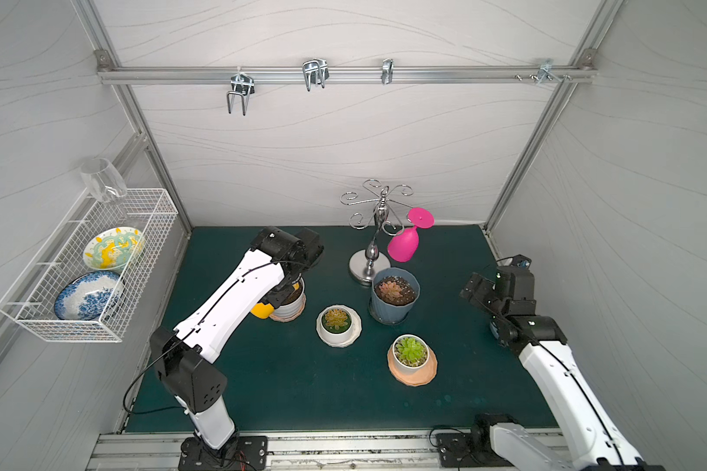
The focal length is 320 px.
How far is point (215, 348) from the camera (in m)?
0.461
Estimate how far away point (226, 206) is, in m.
1.185
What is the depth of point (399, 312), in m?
0.918
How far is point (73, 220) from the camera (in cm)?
69.9
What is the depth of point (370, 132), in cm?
97.7
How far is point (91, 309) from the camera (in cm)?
63.2
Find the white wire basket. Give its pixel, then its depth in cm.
(82, 284), 63.2 cm
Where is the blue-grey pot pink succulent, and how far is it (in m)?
(395, 290), 0.930 m
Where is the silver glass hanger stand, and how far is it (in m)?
(361, 266), 1.102 m
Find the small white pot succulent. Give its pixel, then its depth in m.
(340, 326), 0.896 m
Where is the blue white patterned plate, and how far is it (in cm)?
(85, 297), 63.8 cm
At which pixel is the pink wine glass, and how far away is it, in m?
(402, 246), 0.967 m
